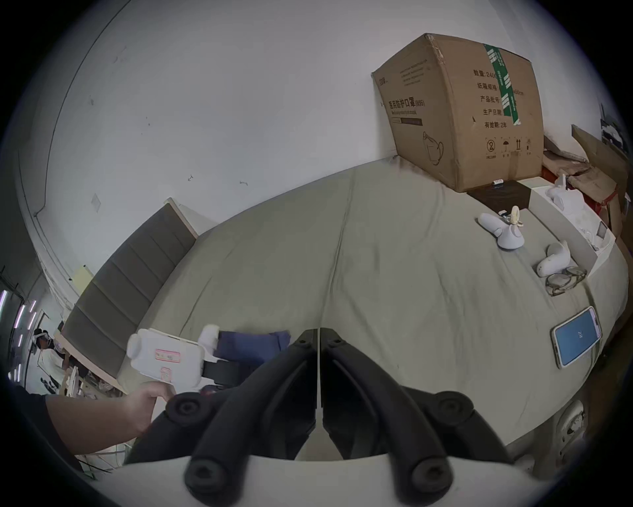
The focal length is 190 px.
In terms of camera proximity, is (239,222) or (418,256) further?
(239,222)

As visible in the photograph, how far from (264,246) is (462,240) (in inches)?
23.38

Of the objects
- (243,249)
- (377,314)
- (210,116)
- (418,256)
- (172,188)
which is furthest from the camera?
(172,188)

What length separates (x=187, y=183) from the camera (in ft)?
3.363

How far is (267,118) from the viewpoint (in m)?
0.821

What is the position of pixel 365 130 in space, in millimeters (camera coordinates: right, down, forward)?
(268, -677, 864)

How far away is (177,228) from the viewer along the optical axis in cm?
108.5

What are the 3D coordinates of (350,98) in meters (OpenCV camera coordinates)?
(0.179, -0.816, 0.754)

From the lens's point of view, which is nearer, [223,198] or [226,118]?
[226,118]

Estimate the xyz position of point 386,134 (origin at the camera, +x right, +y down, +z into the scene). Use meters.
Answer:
(0.393, -0.670, 0.869)

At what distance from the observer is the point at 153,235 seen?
0.876 m

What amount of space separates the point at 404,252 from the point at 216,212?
4.028 ft

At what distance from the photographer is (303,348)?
87mm

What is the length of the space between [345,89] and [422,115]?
0.500m

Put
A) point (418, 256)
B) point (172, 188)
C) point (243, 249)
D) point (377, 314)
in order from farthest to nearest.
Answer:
point (172, 188)
point (243, 249)
point (418, 256)
point (377, 314)

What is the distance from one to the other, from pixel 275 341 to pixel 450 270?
35.3cm

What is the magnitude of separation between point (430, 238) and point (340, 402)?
1.331 ft

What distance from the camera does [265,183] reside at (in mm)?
1064

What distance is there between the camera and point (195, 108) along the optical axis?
0.724m

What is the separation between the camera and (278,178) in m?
1.047

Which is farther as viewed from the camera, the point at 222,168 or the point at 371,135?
the point at 222,168

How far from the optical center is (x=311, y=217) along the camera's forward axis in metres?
0.669

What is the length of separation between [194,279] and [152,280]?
1.408 feet
